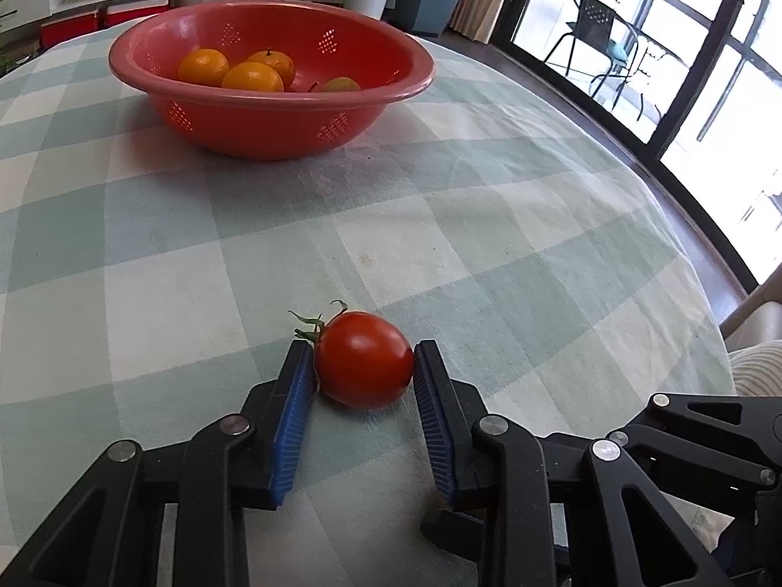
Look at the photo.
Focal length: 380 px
Planning a pinch grasp on the red tomato located at [362, 354]: how wide is it, in cm? Format: JSON
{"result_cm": 2.9}
Check which of the red bowl located at [328, 42] and the red tomato located at [362, 354] is farther from the camera. Format: JSON
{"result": "red bowl"}
